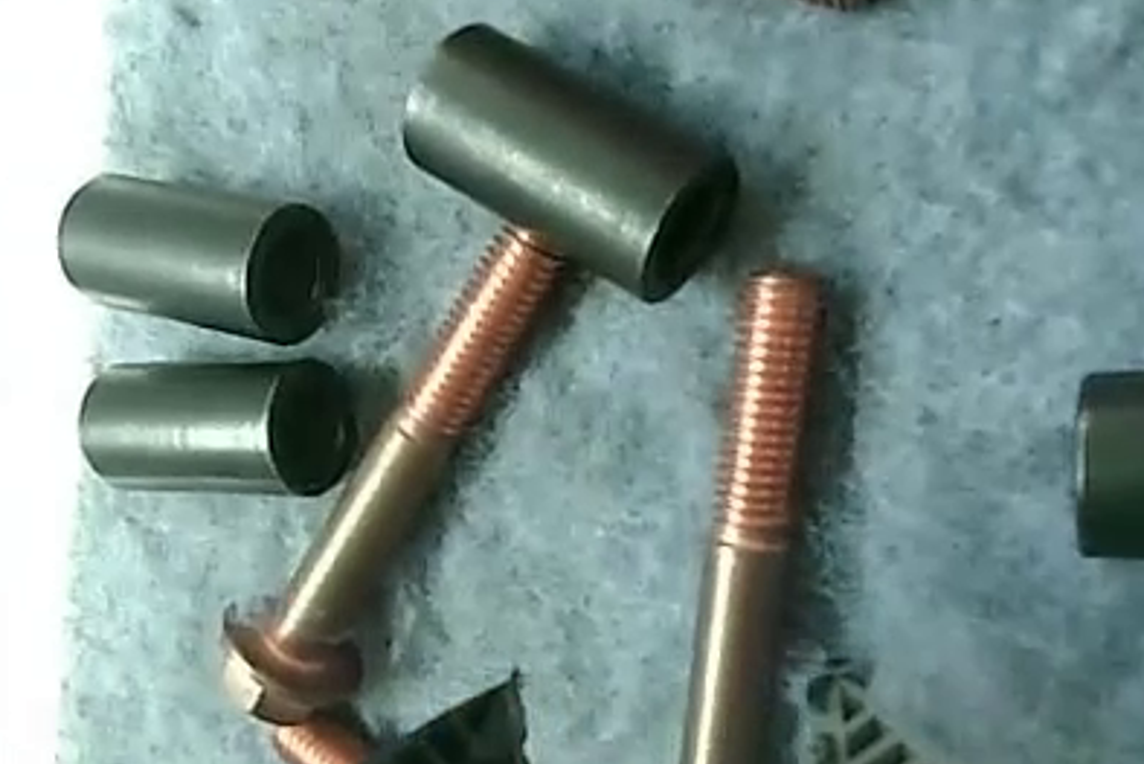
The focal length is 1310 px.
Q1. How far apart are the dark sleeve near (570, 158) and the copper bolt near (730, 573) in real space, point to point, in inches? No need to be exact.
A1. 2 inches

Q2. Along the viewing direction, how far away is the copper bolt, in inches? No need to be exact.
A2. 6 inches

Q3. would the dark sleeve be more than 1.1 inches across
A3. no

